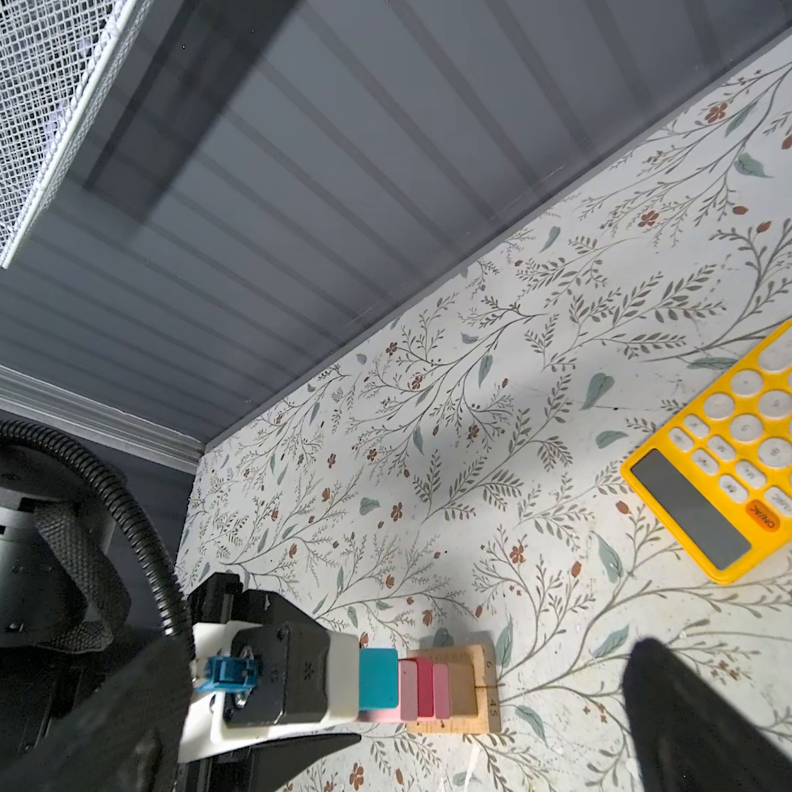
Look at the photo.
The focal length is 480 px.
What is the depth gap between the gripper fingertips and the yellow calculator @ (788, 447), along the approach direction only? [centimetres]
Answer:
Approximately 15.4 cm.
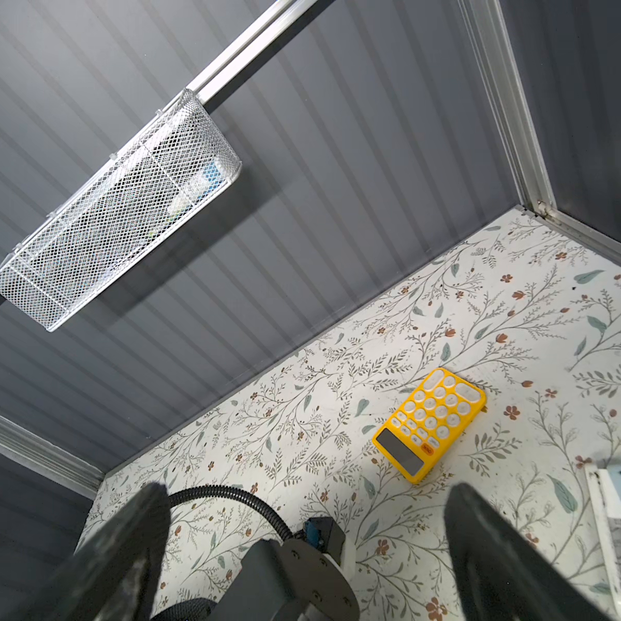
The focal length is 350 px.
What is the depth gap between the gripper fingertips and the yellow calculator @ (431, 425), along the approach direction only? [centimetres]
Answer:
Approximately 26.5 cm.
